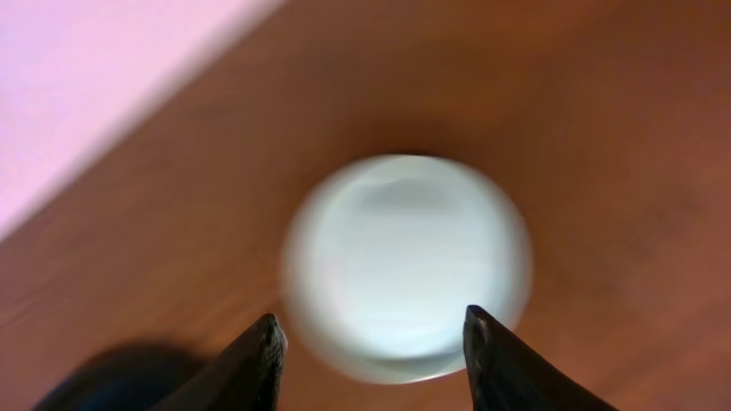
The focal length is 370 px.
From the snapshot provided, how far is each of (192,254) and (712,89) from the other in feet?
1.738

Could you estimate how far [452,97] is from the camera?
39.1 cm

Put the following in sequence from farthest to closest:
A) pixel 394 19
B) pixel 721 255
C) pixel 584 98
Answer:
pixel 394 19
pixel 584 98
pixel 721 255

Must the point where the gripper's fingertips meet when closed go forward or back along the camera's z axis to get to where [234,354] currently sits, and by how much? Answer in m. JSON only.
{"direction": "back", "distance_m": 0.024}

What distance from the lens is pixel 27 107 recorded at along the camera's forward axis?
436 millimetres

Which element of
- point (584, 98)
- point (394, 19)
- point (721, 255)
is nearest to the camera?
point (721, 255)

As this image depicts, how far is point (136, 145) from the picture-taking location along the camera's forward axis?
0.518m

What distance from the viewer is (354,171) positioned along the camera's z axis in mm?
395

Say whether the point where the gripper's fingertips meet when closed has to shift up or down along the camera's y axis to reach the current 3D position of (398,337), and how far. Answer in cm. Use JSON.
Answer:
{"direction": "down", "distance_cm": 8.2}

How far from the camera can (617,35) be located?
0.359 meters

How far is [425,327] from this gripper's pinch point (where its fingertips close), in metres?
0.243

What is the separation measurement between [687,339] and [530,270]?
0.364 feet

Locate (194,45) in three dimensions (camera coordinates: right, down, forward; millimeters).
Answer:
(-228, -216, 500)

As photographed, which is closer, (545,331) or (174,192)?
(545,331)

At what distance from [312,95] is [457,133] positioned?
0.607 ft

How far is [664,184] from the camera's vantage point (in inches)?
11.88

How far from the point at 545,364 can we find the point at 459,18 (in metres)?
0.441

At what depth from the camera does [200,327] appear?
0.387 meters

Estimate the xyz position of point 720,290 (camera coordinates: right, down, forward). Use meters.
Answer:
(0.260, 0.063, 0.267)

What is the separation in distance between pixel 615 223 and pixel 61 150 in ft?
2.118

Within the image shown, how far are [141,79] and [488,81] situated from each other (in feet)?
1.445

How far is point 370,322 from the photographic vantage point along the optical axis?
13.20 inches

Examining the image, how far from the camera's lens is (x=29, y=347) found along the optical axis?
1.467 feet

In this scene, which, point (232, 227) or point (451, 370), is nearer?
point (451, 370)

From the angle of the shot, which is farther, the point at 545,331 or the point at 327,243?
the point at 327,243

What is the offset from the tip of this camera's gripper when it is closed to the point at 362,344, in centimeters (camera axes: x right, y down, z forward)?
(0.1, 9.1, 23.6)

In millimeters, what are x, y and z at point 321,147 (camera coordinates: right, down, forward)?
(-46, -64, 420)
